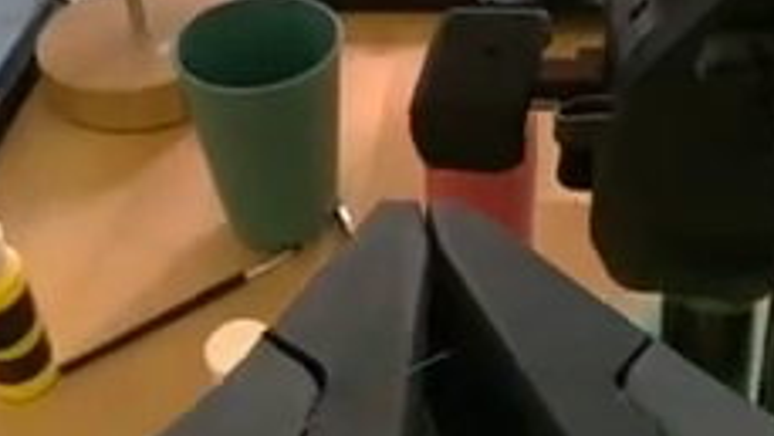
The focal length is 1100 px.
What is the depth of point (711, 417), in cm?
6.4
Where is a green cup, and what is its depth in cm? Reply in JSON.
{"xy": [261, 42], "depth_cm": 58.0}
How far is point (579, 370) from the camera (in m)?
0.07
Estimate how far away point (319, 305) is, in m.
0.08
